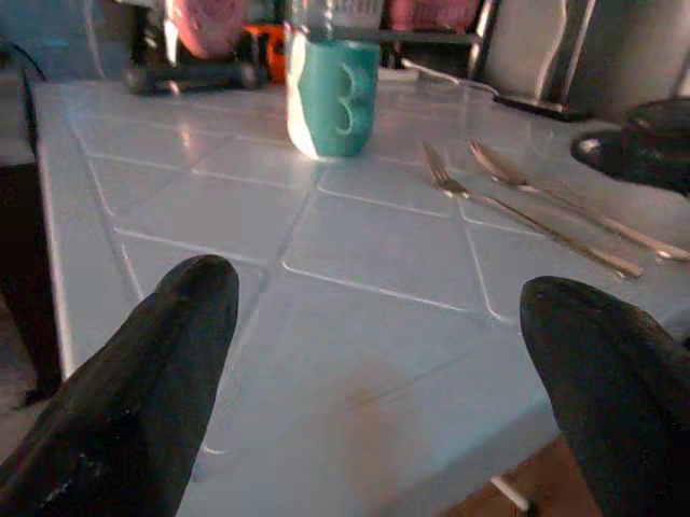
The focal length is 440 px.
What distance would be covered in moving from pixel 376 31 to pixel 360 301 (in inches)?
31.70

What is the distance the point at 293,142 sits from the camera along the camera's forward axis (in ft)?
1.27

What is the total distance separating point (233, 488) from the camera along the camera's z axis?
0.12 meters

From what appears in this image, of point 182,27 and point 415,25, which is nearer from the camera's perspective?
point 182,27

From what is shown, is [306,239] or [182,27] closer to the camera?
[306,239]

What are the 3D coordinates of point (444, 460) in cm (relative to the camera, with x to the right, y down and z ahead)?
(2.9, 6.3, 13.6)

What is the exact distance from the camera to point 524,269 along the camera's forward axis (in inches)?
9.58

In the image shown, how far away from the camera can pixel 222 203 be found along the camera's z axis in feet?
0.95

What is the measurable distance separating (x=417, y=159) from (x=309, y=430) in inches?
12.07

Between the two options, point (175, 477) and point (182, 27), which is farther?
point (182, 27)

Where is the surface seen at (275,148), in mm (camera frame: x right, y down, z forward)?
(-68, -100, 402)

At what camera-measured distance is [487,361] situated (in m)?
0.18

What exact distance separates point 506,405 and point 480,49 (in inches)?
41.20

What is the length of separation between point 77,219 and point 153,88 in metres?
0.38

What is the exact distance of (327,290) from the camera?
0.691 feet

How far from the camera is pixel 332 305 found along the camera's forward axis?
20.1cm

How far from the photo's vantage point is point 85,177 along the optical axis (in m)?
0.32

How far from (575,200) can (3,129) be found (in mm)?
508

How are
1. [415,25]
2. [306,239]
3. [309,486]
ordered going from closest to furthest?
1. [309,486]
2. [306,239]
3. [415,25]

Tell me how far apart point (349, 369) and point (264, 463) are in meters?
0.05

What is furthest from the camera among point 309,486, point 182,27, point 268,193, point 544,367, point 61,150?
point 182,27

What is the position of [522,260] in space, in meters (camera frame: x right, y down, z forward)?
(0.100, 0.002, 0.253)

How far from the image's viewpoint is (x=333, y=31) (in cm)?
81.2
